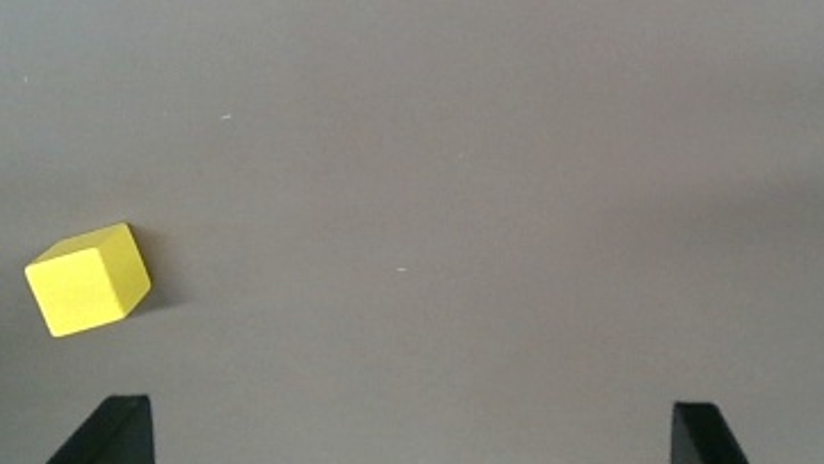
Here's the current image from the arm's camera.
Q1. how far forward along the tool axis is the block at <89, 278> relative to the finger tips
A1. 14.4 in

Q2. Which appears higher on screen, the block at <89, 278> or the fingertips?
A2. The block at <89, 278>

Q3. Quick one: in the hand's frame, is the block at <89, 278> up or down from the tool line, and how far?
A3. Down 3.5 in

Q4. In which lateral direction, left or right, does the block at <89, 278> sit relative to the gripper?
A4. Left

